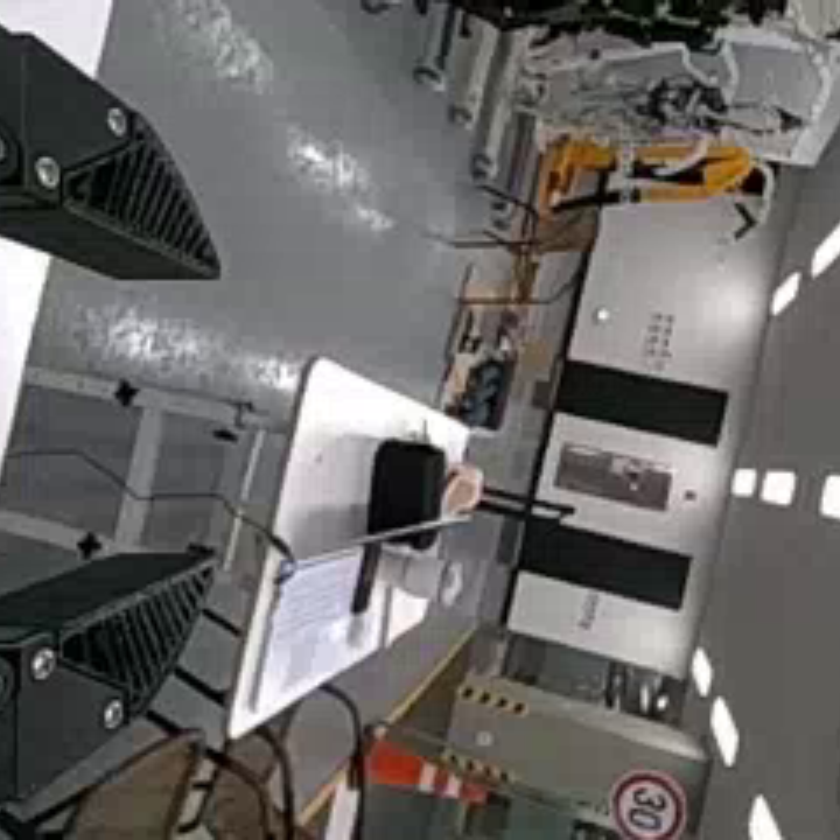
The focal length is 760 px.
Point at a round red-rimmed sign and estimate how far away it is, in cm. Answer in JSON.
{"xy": [645, 799], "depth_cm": 450.7}
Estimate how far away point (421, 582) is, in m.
1.62
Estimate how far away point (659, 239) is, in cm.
959.6
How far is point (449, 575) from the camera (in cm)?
162.4
